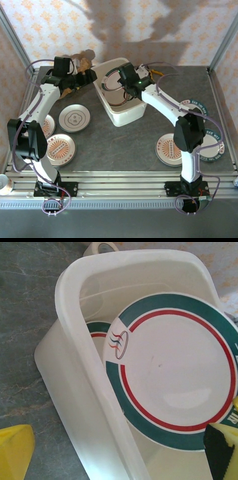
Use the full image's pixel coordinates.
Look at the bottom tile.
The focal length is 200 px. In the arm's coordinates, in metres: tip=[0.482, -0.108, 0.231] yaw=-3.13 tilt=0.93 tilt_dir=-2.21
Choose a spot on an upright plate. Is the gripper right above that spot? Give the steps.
Upright plate: at (177, 371)
Going straight down, the gripper lands at: (19, 418)
Offset right in the image ~ 0.127 m
Offset up in the image ~ 0.053 m
Image right, in the arm's axes = (cos(yaw), sin(yaw)) = (cos(-3.13), sin(-3.13)) = (-1.000, -0.012)
Image up, in the arm's axes = (-sin(yaw), cos(yaw)) = (0.012, -1.000)
Move = offset right * image right + offset up * image up = 0.127 * (-1.000, -0.012) + 0.053 * (0.012, -1.000) = (-0.126, -0.055) m
Target = tip + move = (0.482, -0.108) + (-0.126, -0.055) = (0.356, -0.163) m
Length of the move = sqrt((-0.126)**2 + (-0.055)**2) = 0.137 m
Lined up (within 0.02 m)? 0.137 >= 0.02, so no
